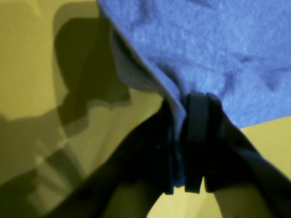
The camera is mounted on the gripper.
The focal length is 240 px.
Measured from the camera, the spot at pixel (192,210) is 7.7 inches away.
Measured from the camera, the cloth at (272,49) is 9.1 inches away.
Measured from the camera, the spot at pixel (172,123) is 4.0 inches away.
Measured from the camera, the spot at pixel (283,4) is 9.4 inches away.
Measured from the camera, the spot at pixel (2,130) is 5.7 inches away.
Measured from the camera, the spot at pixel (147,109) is 7.1 inches away.
